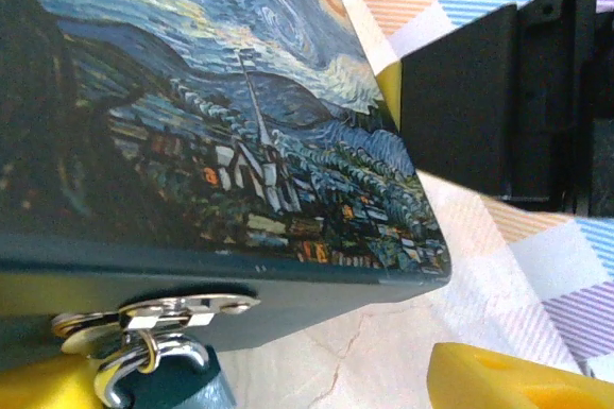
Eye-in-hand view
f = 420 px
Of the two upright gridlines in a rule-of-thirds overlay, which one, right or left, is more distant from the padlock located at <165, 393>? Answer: Right
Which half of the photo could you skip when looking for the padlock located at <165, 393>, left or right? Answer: Right
